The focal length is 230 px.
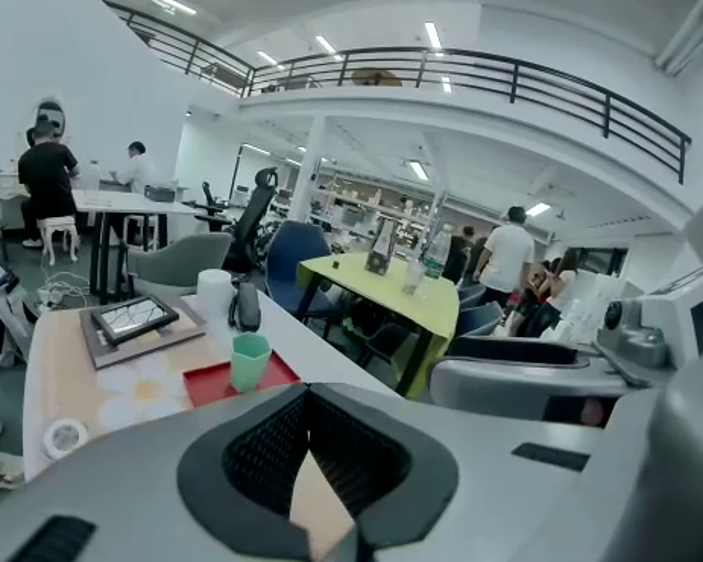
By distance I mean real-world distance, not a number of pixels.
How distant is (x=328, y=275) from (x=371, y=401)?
79.8 centimetres

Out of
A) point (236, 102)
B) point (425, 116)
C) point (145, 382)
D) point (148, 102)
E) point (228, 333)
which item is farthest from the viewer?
point (236, 102)

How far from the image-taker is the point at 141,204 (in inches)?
35.60

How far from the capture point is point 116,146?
1429 mm

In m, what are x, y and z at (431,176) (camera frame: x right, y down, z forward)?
(1.768, -2.180, 4.626)

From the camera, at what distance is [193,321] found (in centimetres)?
41.1

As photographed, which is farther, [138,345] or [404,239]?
[404,239]

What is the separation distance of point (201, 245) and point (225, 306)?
377 millimetres

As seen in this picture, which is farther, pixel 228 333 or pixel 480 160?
pixel 480 160

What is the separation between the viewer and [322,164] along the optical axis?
3.72 meters

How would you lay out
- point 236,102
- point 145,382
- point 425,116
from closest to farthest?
point 145,382
point 425,116
point 236,102

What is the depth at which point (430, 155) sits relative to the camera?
3748 millimetres

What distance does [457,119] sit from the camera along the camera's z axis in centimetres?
241.9

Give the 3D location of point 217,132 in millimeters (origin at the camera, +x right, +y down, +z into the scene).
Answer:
(-2879, -3383, 3994)

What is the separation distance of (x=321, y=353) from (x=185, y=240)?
61.6cm

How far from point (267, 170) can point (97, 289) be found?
154.5cm

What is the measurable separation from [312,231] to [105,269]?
1.27 metres

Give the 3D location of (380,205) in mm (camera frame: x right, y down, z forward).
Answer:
(436, -1081, 3251)

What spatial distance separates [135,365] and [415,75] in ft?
14.20

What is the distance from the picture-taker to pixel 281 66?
3333mm

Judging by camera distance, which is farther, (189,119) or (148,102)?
(189,119)

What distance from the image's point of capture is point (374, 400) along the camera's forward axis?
0.09 metres

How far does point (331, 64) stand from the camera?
3036 millimetres
